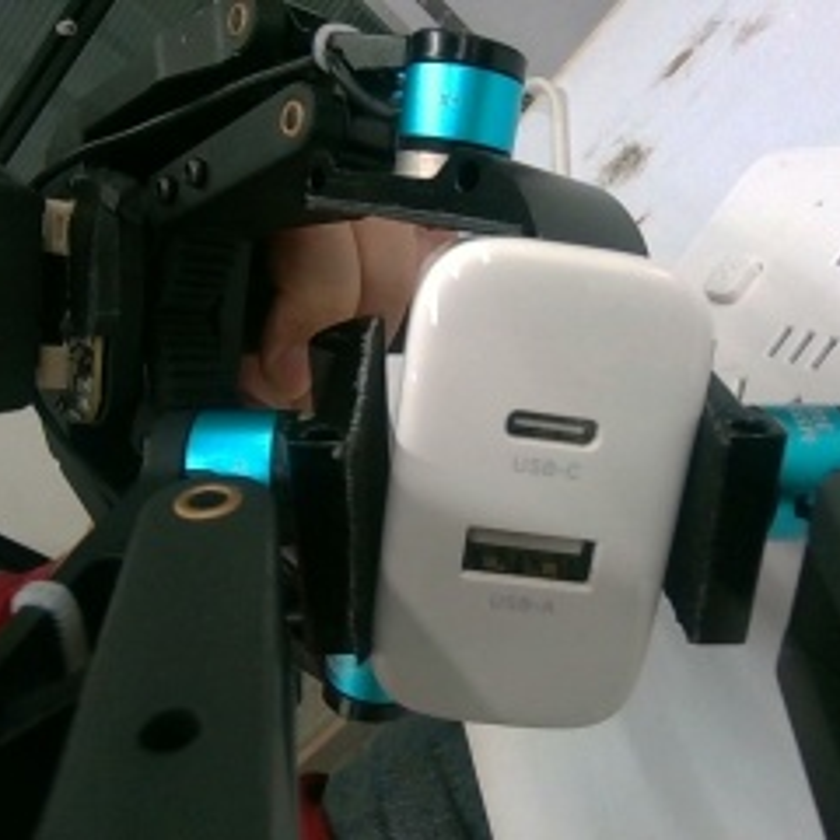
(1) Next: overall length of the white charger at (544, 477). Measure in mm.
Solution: I'd guess 57 millimeters.
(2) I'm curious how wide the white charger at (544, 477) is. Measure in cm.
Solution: Roughly 3.4 centimeters.
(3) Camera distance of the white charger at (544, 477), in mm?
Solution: The white charger at (544, 477) sits about 86 millimeters away.
